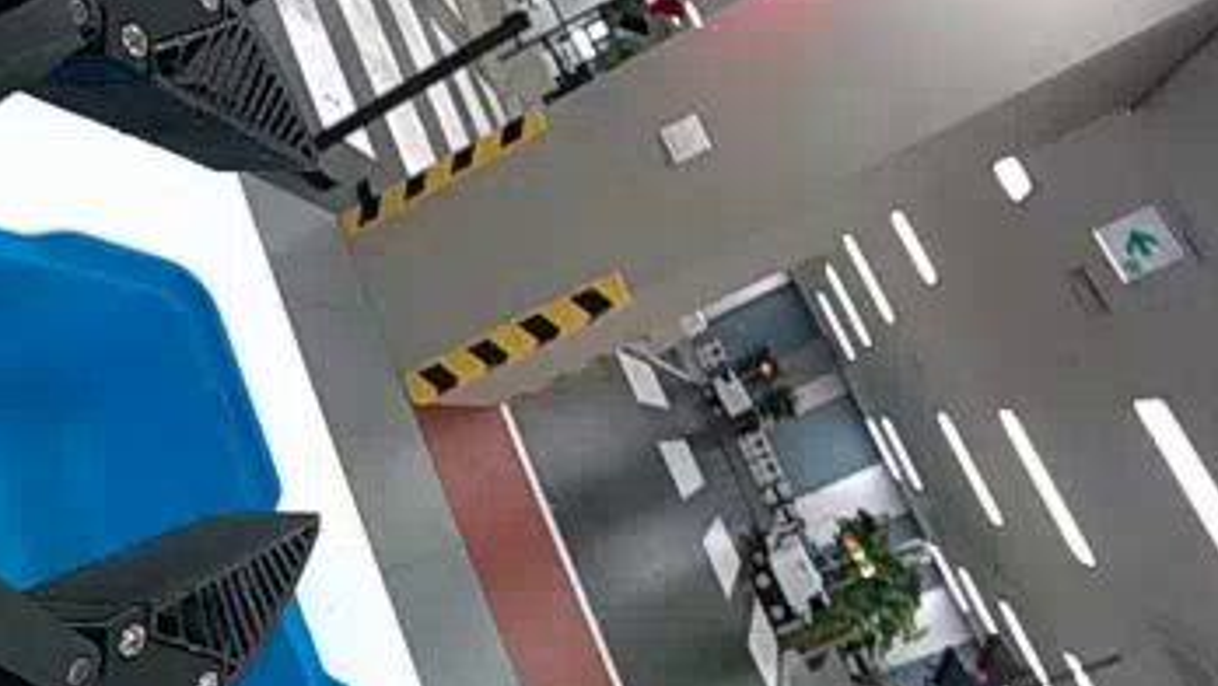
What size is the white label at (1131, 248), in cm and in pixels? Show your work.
Physical size: about 22.1 cm
Edge pixels: (1110, 259), (1167, 231)
Size in the image = sqrt((1167 - 1110)^2 + (259 - 231)^2) = 64 px
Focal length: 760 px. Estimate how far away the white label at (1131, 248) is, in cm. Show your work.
Depth = focal length * physical size / size in the image = 760 * 22.1 / 64 = 262.4 cm
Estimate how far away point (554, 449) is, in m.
3.96
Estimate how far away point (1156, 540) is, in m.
4.50
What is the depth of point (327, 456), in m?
0.53
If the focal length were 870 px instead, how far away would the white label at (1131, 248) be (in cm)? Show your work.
Depth = focal length * physical size / size in the image = 870 * 22.1 / 64 = 300.4 cm
